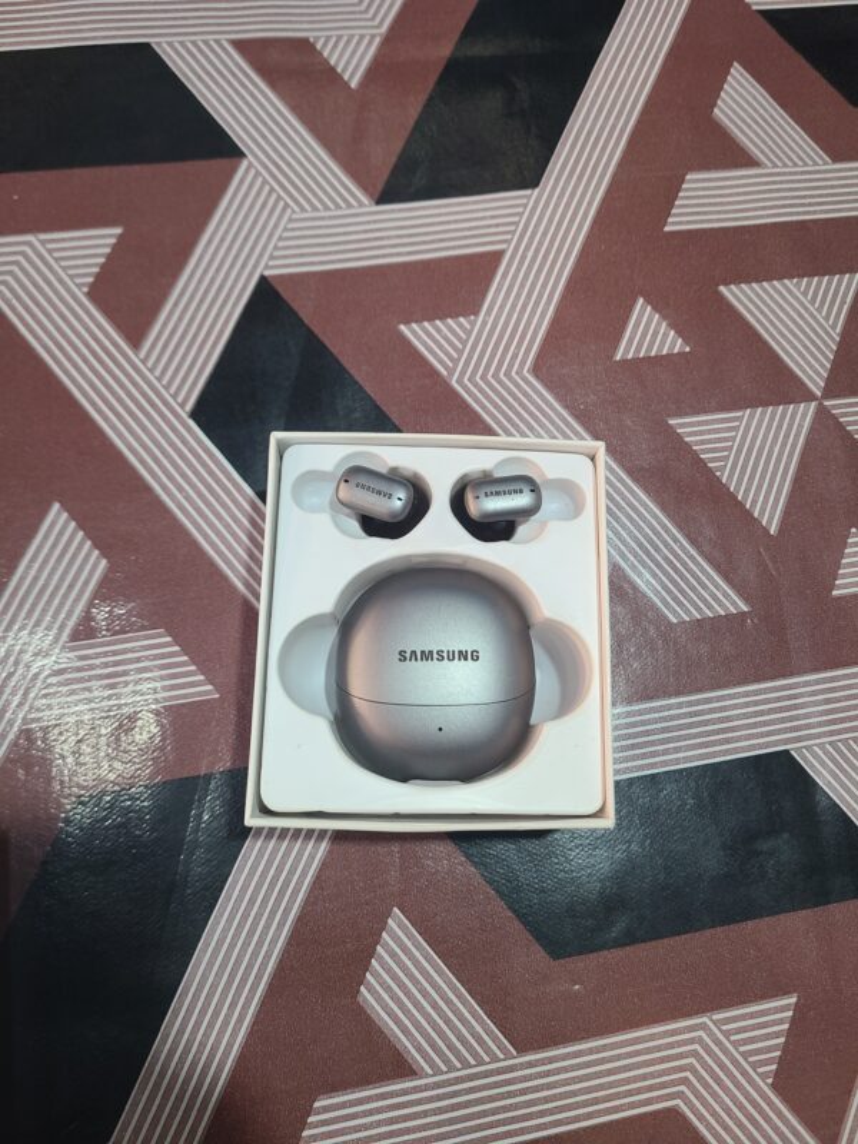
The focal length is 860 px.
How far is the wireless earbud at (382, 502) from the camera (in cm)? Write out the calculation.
Edge pixels: (336, 500), (430, 500)
Physical size ≈ 2.7 cm
Apparent size = 430 - 336 = 94 px
Depth = focal length · physical size / apparent size = 860 · 2.7 / 94 = 24.7 cm
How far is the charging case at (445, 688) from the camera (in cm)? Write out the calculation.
Edge pixels: (433, 567), (433, 782)
Physical size ≈ 5.9 cm
Apparent size = 782 - 567 = 215 px
Depth = focal length · physical size / apparent size = 860 · 5.9 / 215 = 23.6 cm
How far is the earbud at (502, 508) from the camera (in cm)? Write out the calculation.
Edge pixels: (451, 506), (541, 506)
Physical size ≈ 2.6 cm
Apparent size = 541 - 451 = 90 px
Depth = focal length · physical size / apparent size = 860 · 2.6 / 90 = 24.8 cm
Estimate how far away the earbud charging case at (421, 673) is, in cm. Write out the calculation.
Edge pixels: (434, 567), (434, 781)
Physical size ≈ 5.9 cm
Apparent size = 781 - 567 = 214 px
Depth = focal length · physical size / apparent size = 860 · 5.9 / 214 = 23.7 cm
